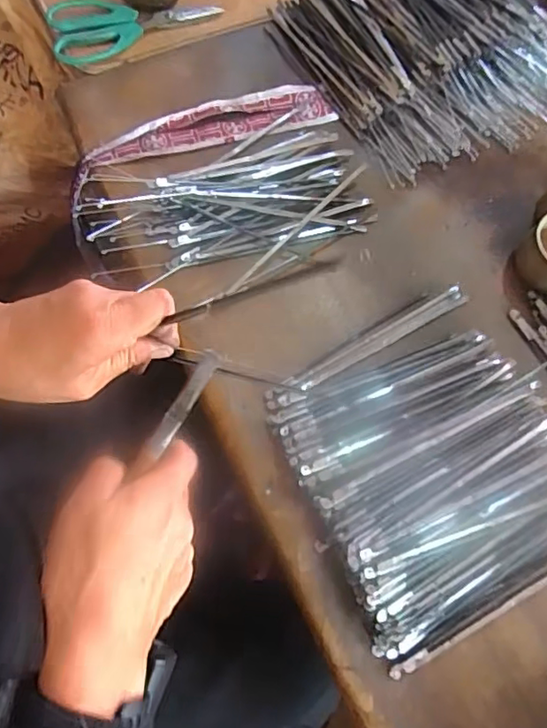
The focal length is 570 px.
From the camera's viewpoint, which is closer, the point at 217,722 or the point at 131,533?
the point at 131,533

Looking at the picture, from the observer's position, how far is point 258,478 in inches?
17.35

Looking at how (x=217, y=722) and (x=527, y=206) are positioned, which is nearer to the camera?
(x=217, y=722)

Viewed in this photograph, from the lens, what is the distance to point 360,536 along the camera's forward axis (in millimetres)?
405

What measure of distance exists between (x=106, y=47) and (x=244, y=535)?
70.6 cm

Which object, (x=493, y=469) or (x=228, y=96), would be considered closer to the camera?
(x=493, y=469)

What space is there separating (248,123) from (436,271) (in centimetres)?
22.7

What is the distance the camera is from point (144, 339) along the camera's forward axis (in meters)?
0.33

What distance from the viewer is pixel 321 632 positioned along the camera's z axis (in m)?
0.42

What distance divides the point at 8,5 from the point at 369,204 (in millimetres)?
499

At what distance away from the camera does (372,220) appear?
1.713 feet

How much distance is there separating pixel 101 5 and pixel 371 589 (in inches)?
23.96

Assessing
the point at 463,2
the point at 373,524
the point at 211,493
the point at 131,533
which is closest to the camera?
the point at 131,533

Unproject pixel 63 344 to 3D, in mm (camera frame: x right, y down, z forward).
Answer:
(-111, -11, 287)

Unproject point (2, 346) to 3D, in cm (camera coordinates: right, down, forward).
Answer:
(-14.6, -1.0, 29.0)

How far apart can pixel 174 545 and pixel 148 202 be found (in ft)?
0.97

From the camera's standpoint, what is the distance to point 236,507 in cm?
92.2

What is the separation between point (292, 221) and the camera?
0.50 m

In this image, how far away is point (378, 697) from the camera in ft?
1.34

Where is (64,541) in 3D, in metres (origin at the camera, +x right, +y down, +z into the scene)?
(-0.106, 0.086, 0.285)

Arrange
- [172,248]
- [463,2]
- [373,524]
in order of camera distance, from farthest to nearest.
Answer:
[463,2]
[172,248]
[373,524]

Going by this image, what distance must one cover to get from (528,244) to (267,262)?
231mm

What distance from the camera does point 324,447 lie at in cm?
43.3
